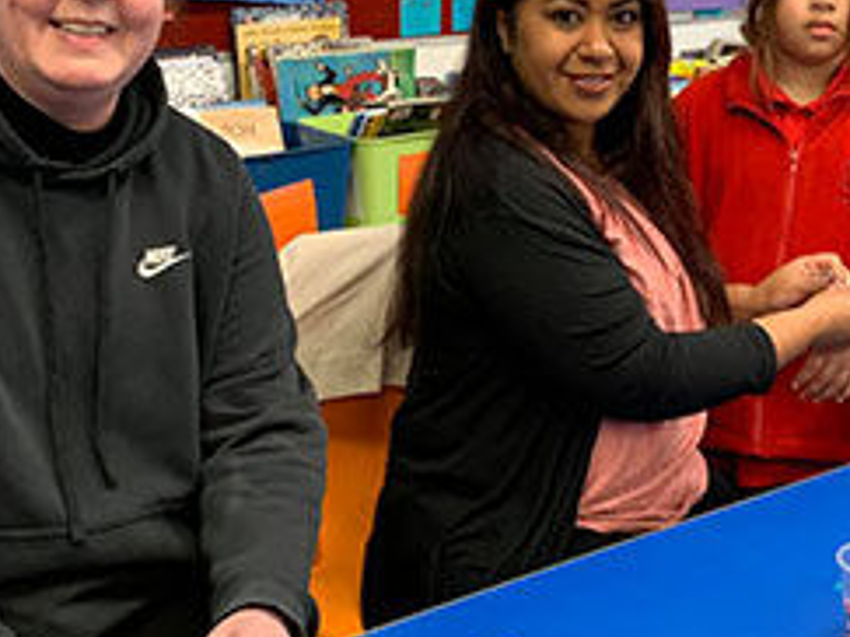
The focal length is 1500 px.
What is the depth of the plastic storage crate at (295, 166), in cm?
261.1
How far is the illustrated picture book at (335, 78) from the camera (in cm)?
289.6
